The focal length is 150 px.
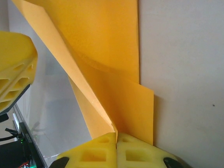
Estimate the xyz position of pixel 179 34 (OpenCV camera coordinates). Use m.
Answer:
(0.028, -0.021, 0.064)

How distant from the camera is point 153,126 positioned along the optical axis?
7.8cm

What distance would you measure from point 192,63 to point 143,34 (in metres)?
0.030

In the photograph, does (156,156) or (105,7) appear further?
(105,7)

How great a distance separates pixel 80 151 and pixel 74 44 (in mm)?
72

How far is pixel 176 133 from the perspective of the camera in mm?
68

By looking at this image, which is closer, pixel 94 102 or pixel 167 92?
pixel 167 92

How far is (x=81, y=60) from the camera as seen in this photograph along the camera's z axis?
0.352 feet

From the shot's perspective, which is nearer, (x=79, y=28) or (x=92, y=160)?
(x=92, y=160)

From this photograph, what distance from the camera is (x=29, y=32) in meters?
0.293

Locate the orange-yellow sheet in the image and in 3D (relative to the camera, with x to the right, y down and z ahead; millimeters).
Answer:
(107,50), at (-3, -21, 95)

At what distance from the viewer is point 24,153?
33.9 cm

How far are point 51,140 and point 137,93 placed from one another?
0.196 metres

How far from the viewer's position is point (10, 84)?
98 mm

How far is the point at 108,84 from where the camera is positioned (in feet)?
0.317

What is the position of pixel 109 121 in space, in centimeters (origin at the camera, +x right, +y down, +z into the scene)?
(-0.1, 2.3, 9.2)

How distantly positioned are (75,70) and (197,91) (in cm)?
7.8

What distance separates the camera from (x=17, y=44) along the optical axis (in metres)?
0.092
